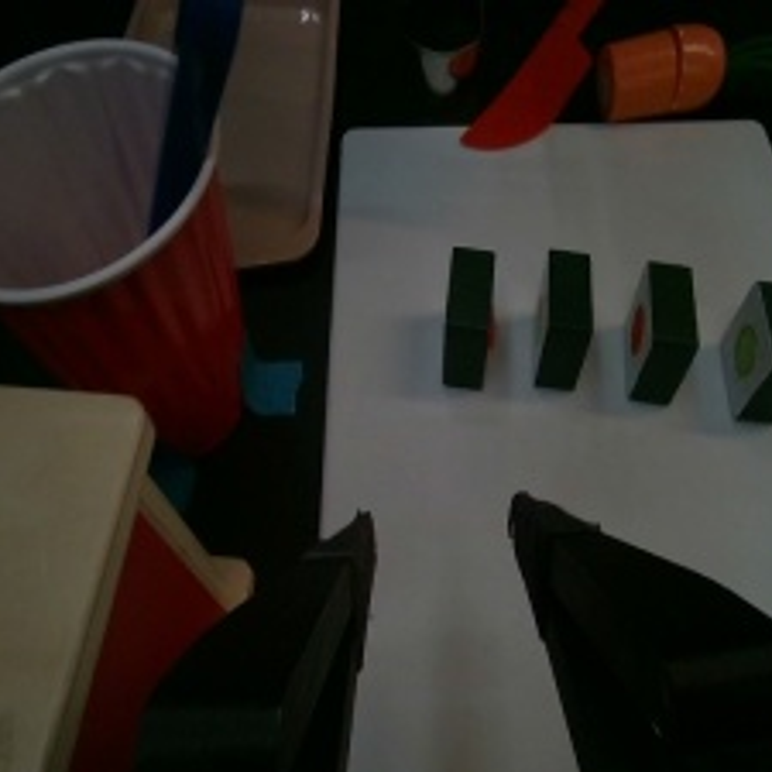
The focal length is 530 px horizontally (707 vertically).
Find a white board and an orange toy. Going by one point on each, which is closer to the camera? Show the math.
White board: at (677, 485), depth: about 24.9 cm
Orange toy: at (663, 60), depth: about 32.8 cm
Depths: 24.9 < 32.8
Closer: white board
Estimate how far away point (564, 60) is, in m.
0.37
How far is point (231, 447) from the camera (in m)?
0.26
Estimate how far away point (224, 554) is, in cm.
23.9
